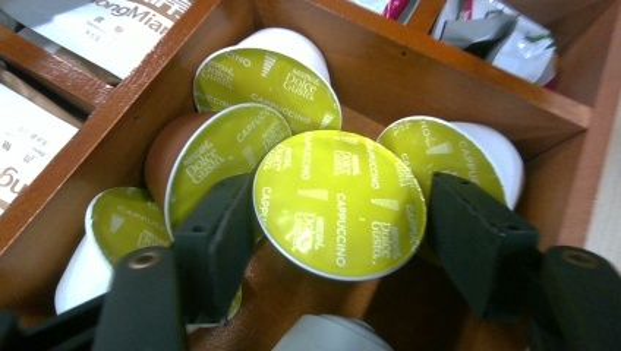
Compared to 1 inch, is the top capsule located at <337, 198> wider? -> Yes
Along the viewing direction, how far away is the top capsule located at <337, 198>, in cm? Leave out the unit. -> 8.5
